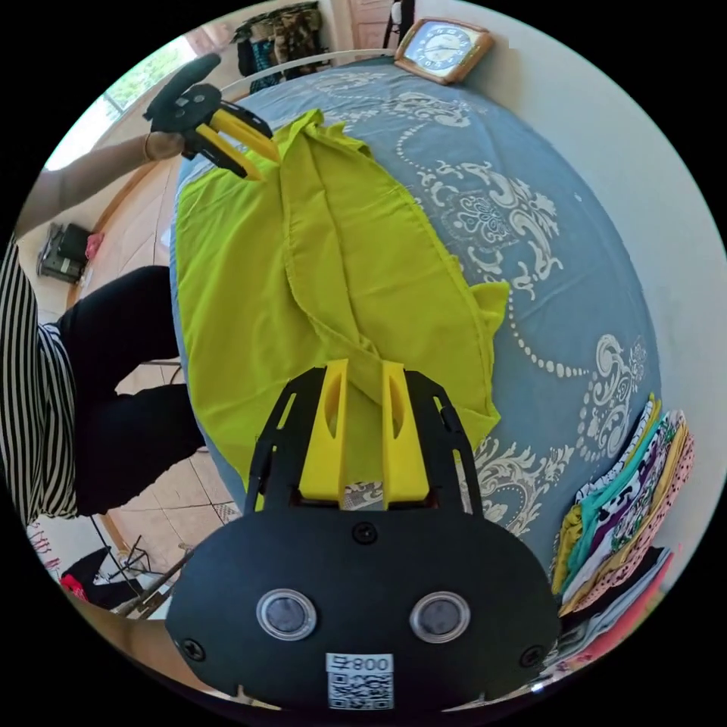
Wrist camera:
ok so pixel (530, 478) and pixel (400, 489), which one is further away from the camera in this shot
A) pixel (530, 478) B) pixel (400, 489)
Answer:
A
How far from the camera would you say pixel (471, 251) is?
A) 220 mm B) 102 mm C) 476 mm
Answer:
A
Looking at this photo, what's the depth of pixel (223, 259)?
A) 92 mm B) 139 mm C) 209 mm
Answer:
C
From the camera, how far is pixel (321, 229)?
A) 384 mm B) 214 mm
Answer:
B
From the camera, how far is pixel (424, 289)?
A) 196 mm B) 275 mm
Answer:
A
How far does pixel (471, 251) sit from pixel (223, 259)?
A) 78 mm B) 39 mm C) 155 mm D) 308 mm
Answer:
D
